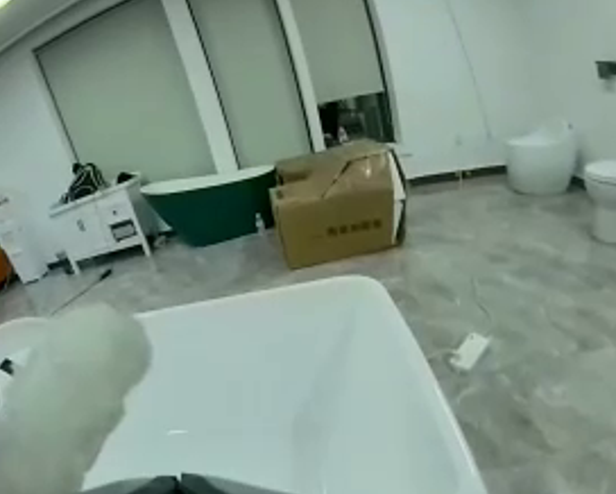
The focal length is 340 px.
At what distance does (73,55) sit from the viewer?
117.54 inches

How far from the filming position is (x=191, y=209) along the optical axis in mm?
2996

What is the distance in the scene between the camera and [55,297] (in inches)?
107.21

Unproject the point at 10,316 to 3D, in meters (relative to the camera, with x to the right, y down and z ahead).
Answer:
(-2.918, 0.612, 2.497)

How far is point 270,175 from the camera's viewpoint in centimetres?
312.9

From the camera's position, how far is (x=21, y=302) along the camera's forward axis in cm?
277.3

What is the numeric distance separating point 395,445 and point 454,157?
3.58 metres

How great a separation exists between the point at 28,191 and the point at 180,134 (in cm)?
205.0

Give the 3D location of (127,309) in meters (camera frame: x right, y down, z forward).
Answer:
(-1.311, 0.444, 2.266)

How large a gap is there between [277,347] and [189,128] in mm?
3149

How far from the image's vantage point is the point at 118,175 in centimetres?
319.4

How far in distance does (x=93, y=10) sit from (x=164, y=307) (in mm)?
3217

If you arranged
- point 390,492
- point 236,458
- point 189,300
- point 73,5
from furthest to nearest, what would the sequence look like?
point 73,5 > point 189,300 > point 236,458 > point 390,492

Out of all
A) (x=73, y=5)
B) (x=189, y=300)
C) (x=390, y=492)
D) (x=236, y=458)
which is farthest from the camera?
(x=73, y=5)

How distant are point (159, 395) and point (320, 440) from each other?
1.801 ft

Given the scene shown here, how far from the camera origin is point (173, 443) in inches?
39.53

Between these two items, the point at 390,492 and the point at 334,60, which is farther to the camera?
the point at 334,60

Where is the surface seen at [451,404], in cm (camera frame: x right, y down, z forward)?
(55.7, 54.4, 122.4)

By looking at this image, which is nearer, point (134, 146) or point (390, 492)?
point (390, 492)

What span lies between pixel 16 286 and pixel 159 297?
265.6 cm

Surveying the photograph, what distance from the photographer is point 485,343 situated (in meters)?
1.48

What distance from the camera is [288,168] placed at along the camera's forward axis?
3.08 metres

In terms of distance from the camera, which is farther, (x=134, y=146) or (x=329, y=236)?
(x=134, y=146)
